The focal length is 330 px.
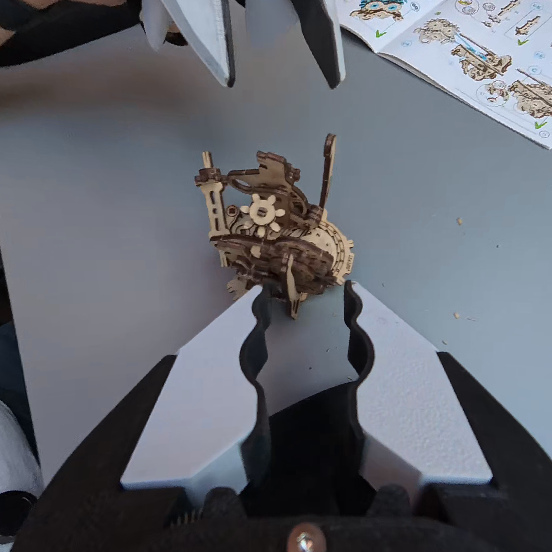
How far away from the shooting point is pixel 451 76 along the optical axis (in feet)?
0.839

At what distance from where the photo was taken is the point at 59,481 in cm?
6.3

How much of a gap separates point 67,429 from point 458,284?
23.0 centimetres

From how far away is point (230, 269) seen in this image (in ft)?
0.695

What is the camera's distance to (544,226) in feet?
0.625

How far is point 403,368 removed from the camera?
0.082m

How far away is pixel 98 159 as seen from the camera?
272 millimetres

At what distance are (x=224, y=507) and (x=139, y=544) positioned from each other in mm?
13

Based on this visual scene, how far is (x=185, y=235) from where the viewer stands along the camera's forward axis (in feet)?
0.751

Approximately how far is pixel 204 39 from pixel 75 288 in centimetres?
16.4

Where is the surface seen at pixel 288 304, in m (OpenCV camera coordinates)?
(0.008, 0.017, 0.178)

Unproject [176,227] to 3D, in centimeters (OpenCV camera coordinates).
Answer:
(-6.3, -2.9, 23.3)

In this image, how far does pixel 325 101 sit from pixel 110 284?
7.92 inches

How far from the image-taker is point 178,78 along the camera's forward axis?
0.990 ft

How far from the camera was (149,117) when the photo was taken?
28.5cm

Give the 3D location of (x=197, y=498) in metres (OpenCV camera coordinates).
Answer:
(-0.015, 0.043, 0.062)
